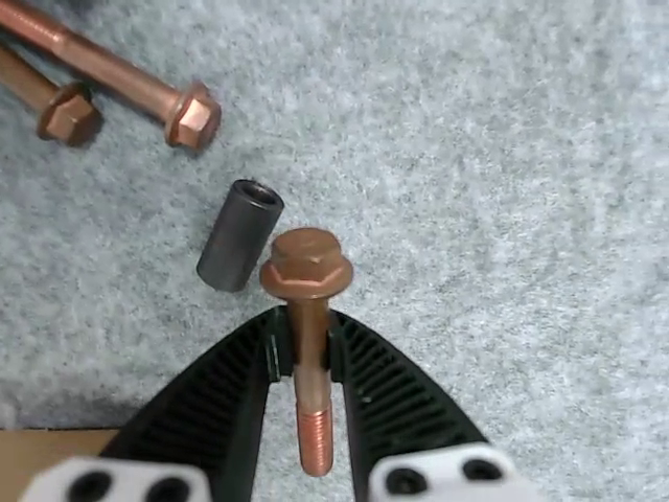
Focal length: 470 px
Which of the loose black sleeve seen at <239, 248> and the point at <76, 337> is the camera farther from?
the point at <76, 337>
Report the depth value at the point at <498, 291>. Use mm.
177 mm
Taking 220 mm as the threshold, is the copper bolt seen at <305, 261> beyond it from the camera? Yes or no?
no
Which sits further from the lens, the point at <462, 104> or the point at <623, 373>?
the point at <623, 373>
From the camera, how far is the point at <151, 106> (mm)?
140 mm
Range to the point at <89, 90> (mm)?
149 mm
Estimate how far from the lens the point at <578, 140> is. Use mm.
150 mm
